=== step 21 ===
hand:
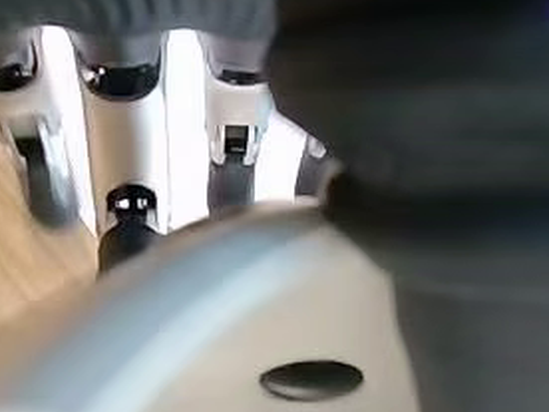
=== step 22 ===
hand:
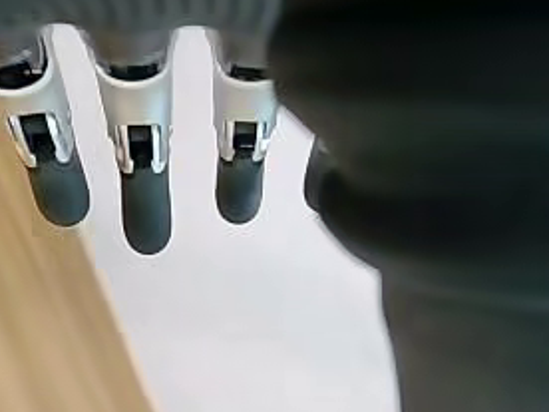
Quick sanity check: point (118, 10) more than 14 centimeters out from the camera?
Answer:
No.
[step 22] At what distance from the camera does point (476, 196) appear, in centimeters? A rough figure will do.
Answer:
6 centimeters.
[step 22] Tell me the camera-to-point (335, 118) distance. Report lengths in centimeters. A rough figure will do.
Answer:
6 centimeters.
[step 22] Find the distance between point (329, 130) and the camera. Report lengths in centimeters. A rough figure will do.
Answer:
6 centimeters.
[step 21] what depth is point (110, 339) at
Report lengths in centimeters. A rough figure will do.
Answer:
7 centimeters.
